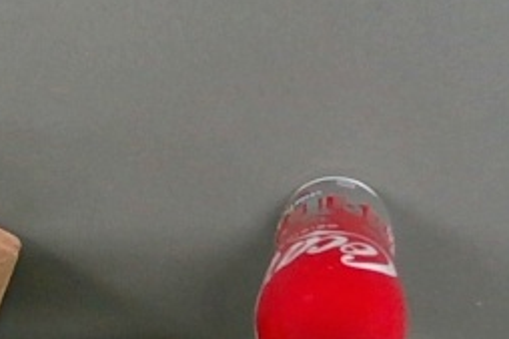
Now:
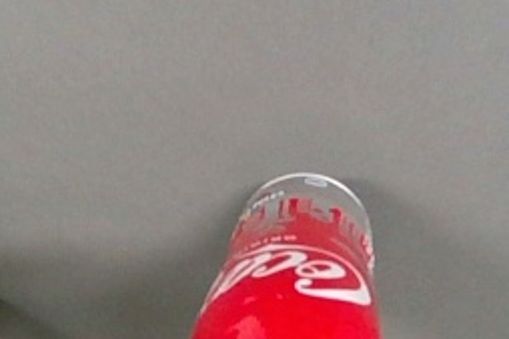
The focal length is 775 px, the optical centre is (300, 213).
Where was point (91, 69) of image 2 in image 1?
[120, 25]
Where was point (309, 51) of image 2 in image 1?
[322, 14]
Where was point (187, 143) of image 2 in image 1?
[206, 97]
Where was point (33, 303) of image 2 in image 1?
[58, 244]
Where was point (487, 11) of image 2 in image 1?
out of view
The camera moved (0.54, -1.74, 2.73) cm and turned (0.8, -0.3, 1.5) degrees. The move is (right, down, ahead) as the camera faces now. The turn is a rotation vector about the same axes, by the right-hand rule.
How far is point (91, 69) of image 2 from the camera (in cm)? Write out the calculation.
In image 1: (120, 25)
Lens distortion: small
Corrected for the turn = (120, 25) rotated by (-0.8, 0.3, -1.5) degrees = (120, 41)
Disparity in x = 120 - 91 = 29 px
Pixels from centre = 120 - 300 = -180 px
Depth = (focal length * move right - pixels from centre * move ahead) / disparity = (775 * 0.54 - (-180) * 2.73) / 29 = (418.5 - (-491.4)) / 29 = 909.9 / 29 = 31.4 cm
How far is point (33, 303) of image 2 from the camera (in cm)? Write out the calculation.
In image 1: (58, 244)
Lens distortion: small
Corrected for the turn = (58, 244) rotated by (-0.8, 0.3, -1.5) degrees = (63, 261)
Disparity in y = 261 - 303 = -42 px
Pixels from centre = 261 - 213 = 48 px
Depth = (focal length * move down - pixels from centre * move ahead) / disparity = (775 * (-1.74) - 48 * 2.73) / (-42) = (-1348.5 - 131.04) / (-42) = -1479.54 / (-42) = 35.2 cm
